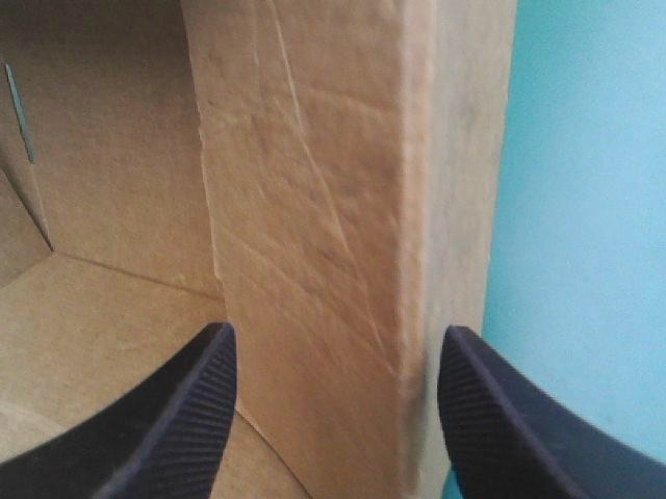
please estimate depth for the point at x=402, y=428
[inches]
5.0
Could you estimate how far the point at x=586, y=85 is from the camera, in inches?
11.9
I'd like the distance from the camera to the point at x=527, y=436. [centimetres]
7.5
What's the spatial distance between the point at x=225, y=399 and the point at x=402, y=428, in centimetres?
4.5
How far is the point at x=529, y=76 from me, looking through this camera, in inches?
12.5
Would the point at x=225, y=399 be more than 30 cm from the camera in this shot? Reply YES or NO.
NO.
